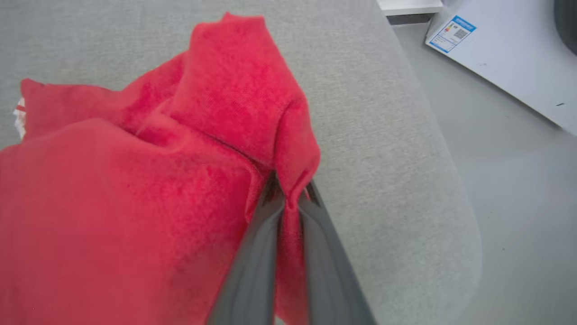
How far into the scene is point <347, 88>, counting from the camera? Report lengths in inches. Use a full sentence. The camera's distance to point <347, 88> comes out to 7.6 inches.
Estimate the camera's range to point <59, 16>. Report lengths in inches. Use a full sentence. The camera's distance to point <59, 16> comes out to 6.8 inches.
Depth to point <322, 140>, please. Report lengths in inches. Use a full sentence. From where the picture was taken, point <322, 140> is about 6.9 inches away.
